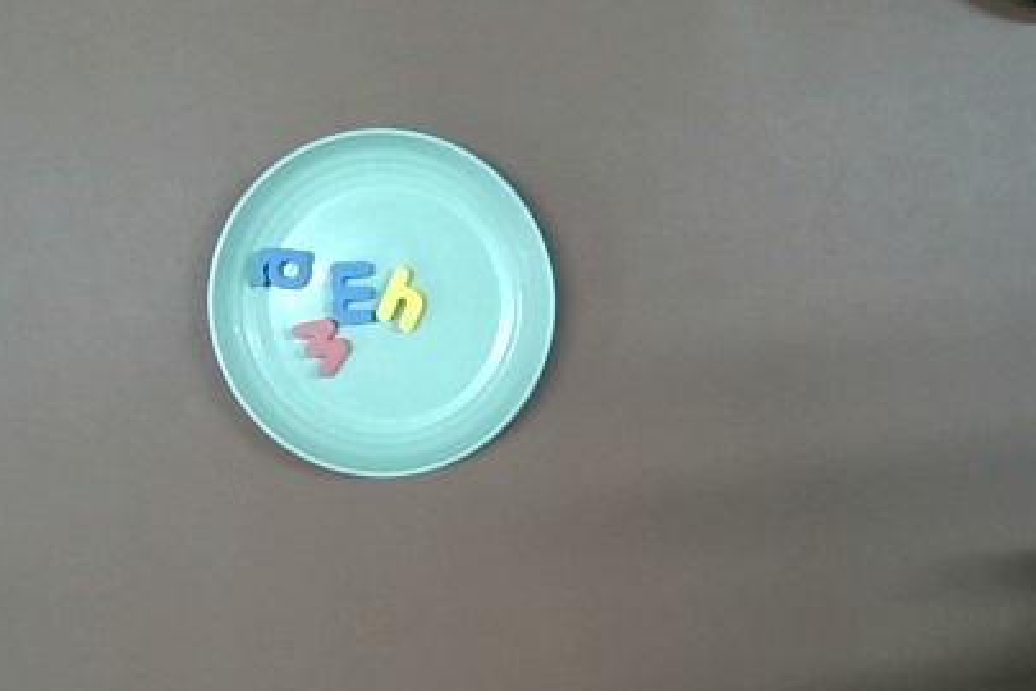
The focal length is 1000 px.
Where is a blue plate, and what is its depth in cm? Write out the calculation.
Pixel: (382, 234)
Endpoints: (208, 301), (553, 301)
Apparent size = 553 − 208 = 345 px
Physical size ≈ 20.0 cm
Depth = focal length × physical size / apparent size = 1000 × 20.0 / 345 = 58.0 cm
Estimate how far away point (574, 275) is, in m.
0.599
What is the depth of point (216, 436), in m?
0.604
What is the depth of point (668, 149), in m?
0.592
